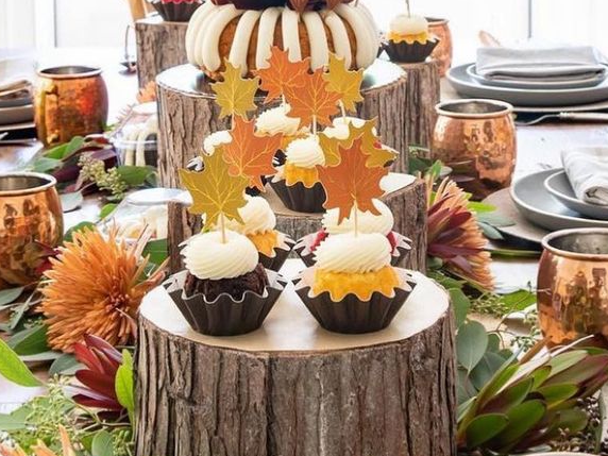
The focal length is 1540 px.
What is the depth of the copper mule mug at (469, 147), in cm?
170.8
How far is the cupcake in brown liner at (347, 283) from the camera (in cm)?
83.2
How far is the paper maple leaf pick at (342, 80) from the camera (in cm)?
104.7
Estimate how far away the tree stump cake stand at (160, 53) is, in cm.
190.8
